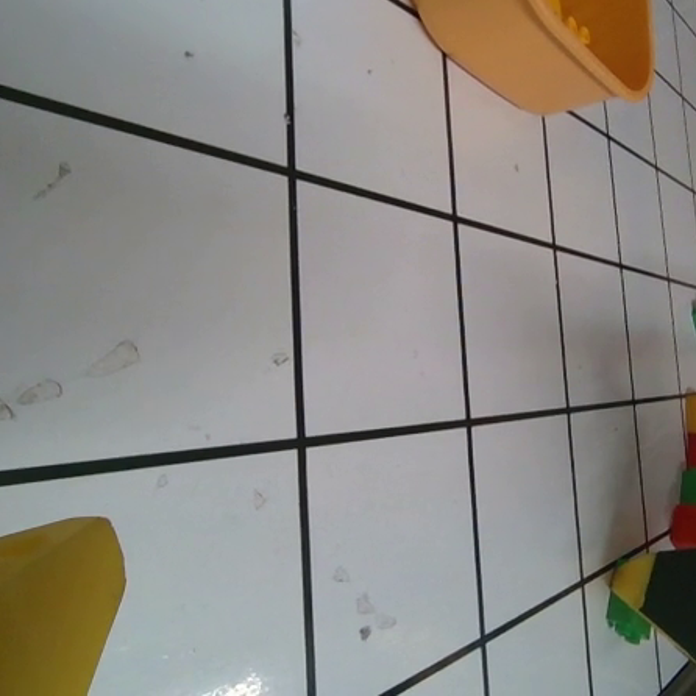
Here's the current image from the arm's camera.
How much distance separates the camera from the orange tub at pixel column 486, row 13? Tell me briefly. Maybe 27.8 centimetres.
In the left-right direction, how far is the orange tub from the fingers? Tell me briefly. About 2.9 centimetres right.
